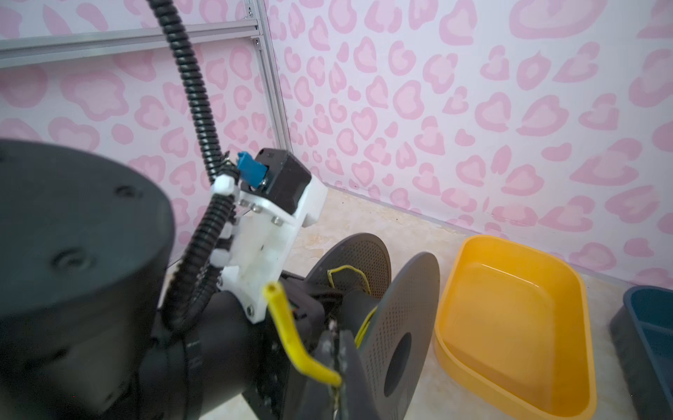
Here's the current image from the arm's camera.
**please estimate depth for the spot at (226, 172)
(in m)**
The spot at (226, 172) is at a depth of 0.118 meters.

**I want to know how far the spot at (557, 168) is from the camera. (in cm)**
Measured from the camera, the spot at (557, 168) is 40.9 centimeters away.

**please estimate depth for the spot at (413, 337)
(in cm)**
The spot at (413, 337) sits 19.6 centimeters from the camera.

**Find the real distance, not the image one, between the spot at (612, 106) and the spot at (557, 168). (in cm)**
The distance separating the spot at (612, 106) and the spot at (557, 168) is roughly 10.2 centimeters.

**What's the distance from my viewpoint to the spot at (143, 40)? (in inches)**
From the lens, the spot at (143, 40) is about 17.0 inches away.

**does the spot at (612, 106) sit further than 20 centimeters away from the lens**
yes

